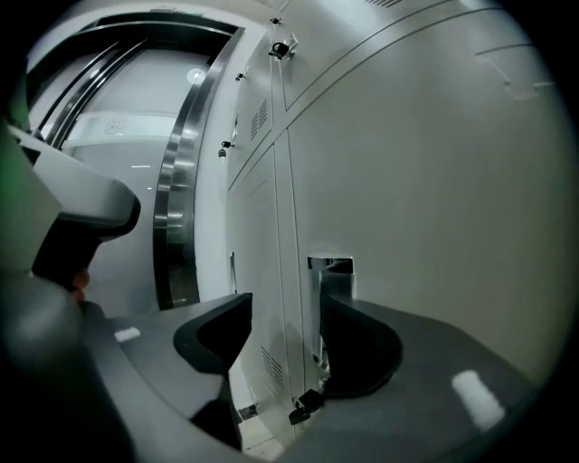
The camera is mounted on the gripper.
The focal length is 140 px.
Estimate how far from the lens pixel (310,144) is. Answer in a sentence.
I'd say 11.0 cm.

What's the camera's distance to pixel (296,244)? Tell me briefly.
Depth: 12.6 cm.

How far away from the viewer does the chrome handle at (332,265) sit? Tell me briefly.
Depth: 10.3 cm.

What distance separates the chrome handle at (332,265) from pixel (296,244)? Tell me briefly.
Somewhere around 3.9 cm.

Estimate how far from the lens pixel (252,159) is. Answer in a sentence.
The camera is 22.2 cm from pixel (252,159).

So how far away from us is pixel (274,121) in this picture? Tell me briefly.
Approximately 16.4 cm.

